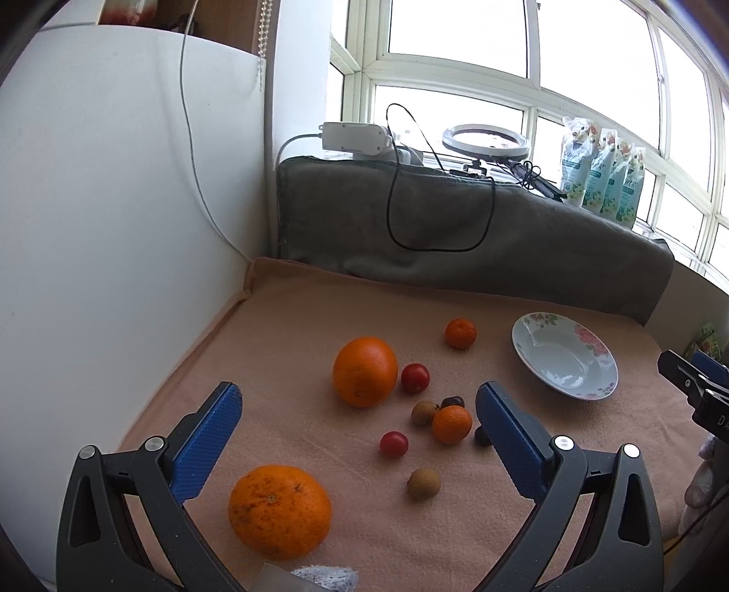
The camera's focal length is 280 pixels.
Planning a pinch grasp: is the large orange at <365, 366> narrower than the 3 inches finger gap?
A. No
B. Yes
B

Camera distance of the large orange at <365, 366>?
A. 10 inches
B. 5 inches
A

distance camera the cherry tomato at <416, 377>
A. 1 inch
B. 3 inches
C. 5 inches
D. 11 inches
D

